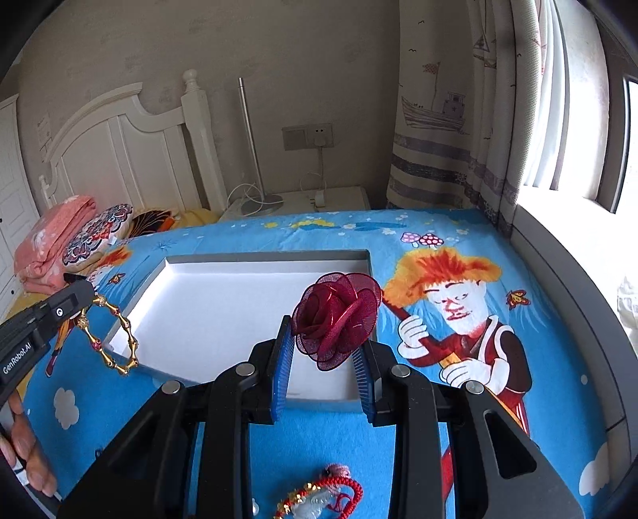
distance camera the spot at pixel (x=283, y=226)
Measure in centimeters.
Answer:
39.5 cm from the camera.
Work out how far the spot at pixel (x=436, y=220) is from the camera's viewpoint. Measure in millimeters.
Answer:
Looks like 378 mm.
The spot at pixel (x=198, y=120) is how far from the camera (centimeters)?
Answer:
Somewhere near 68.4 cm.
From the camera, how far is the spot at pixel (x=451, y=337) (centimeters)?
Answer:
About 20.8 cm from the camera.
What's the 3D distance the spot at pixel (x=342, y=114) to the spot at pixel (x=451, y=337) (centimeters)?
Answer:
79.4 cm or so.
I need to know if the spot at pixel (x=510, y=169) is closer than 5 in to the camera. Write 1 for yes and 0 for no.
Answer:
0
